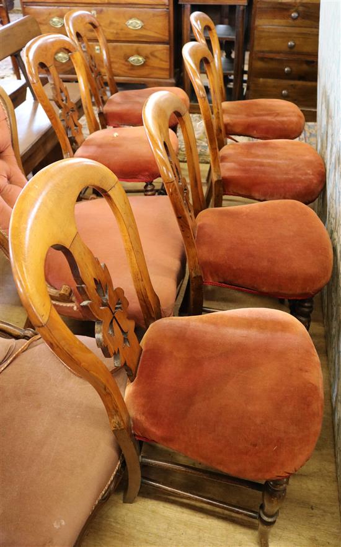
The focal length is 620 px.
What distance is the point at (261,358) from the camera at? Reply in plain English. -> 1.32 metres or so.
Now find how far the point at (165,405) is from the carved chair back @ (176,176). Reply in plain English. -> approx 0.54 metres
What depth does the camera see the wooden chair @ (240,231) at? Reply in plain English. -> Approximately 1.66 metres.
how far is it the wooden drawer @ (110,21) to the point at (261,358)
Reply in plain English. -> About 2.41 metres, straight-line.
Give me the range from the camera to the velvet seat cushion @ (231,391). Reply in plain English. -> 1.28 metres, roughly.
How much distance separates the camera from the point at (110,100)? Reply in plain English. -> 2.47 metres, roughly.
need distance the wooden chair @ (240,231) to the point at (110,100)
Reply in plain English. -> Approximately 1.08 metres.
